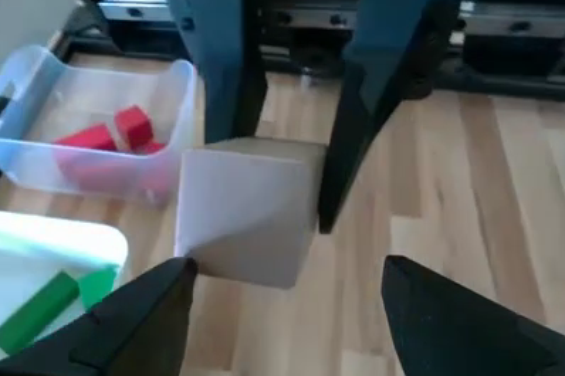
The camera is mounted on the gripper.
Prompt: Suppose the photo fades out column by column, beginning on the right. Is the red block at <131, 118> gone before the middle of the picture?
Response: No

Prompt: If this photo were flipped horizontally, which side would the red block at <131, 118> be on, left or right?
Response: Right

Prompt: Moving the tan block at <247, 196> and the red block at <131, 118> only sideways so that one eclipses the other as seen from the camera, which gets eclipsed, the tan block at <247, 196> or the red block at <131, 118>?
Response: The red block

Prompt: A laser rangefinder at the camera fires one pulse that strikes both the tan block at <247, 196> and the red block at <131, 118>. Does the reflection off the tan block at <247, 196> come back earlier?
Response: Yes

